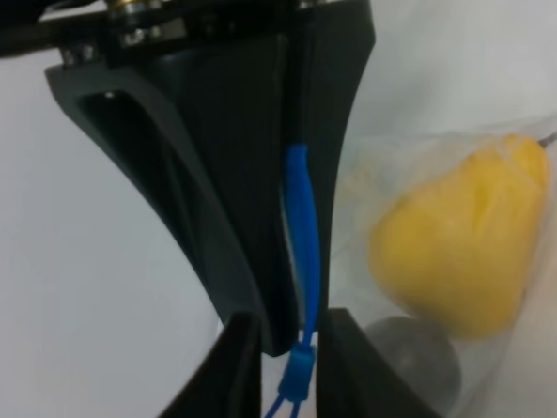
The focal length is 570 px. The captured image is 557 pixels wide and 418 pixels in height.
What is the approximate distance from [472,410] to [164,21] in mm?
213

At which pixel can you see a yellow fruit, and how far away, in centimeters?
(463,246), 17.0 centimeters

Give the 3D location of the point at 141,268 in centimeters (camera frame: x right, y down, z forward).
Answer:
(-9.1, 3.9, 37.8)

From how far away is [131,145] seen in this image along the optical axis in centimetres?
9.8

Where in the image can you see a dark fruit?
(422, 359)

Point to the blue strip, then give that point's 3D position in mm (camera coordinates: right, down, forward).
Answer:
[301, 255], at (4, 8, 100)

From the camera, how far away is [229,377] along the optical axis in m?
0.092

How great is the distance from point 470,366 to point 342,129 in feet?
0.540

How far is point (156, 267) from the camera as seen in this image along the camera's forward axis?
1.239 ft

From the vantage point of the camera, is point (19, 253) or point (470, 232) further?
point (19, 253)

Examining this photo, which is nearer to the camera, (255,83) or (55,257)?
(255,83)

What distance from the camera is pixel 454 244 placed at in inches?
6.72

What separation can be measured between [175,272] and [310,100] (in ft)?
0.992

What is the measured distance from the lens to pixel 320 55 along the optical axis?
8.8 centimetres

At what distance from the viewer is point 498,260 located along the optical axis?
0.171m

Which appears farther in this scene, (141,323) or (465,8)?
(141,323)

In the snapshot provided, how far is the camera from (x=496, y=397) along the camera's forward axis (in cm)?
22.6

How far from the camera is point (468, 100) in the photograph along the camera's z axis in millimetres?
240

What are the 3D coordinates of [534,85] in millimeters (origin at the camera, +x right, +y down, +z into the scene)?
(98, -47, 221)

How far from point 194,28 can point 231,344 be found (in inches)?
2.16
